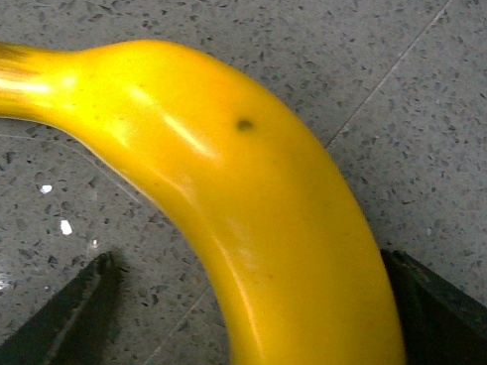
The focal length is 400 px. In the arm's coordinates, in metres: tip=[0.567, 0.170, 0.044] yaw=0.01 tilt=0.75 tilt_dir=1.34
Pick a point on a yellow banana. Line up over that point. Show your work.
Yellow banana: at (266, 210)
Where the gripper would land: (232, 262)
Gap right in the picture ≈ -0.002 m
Gap up in the picture ≈ 0.010 m
Picture right, in the arm's axes = (cos(yaw), sin(yaw)) = (cos(0.01), sin(0.01)) = (1.000, 0.010)
Picture up, in the arm's axes = (-sin(yaw), cos(yaw)) = (-0.010, 1.000)
Move = gap right × picture right + gap up × picture up = -0.002 × (1.000, 0.010) + 0.010 × (-0.010, 1.000) = (-0.002, 0.010) m
New position = tip + move = (0.567, 0.170) + (-0.002, 0.010) = (0.565, 0.180) m
Length of the move = √((-0.002)² + 0.010²) = 0.010 m
Already lined up (within 0.02 m)? 0.010 < 0.02, so yes
